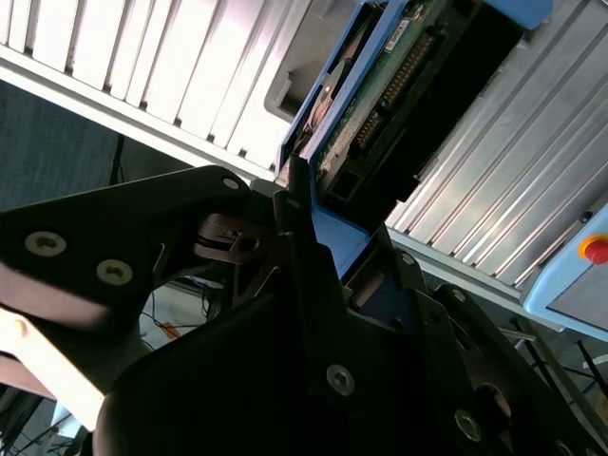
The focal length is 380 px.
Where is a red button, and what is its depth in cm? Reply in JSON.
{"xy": [595, 249], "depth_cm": 45.6}
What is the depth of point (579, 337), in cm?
173.0
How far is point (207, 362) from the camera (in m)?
0.064
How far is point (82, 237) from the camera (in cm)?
7.2
